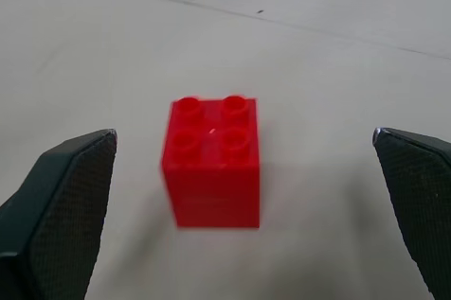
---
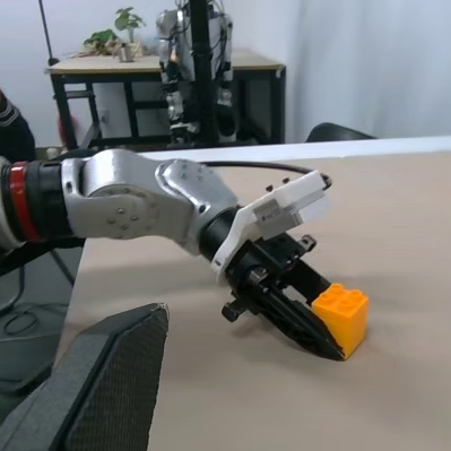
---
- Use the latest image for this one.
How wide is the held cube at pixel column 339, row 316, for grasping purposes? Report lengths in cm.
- ~3.5 cm
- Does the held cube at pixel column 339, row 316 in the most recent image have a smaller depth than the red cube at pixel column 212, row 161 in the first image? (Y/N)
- N
